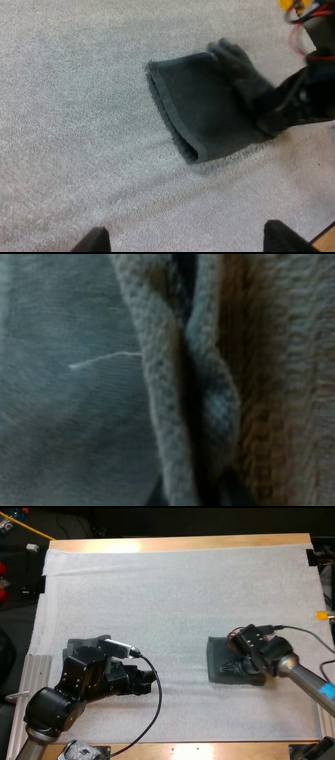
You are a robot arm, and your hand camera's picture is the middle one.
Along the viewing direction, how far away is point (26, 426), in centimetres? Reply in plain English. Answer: Relative to the camera, point (26, 426) sits at a depth of 14.5 cm.
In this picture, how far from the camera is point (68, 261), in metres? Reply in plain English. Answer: Along the camera's viewing axis, point (68, 261) is 0.140 m out.
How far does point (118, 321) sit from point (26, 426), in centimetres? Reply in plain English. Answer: Measured in 3D, the distance from point (26, 426) to point (118, 321) is 4.9 cm.
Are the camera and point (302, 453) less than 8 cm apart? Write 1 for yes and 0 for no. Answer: 0
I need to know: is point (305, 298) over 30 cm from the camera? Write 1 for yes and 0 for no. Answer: 0
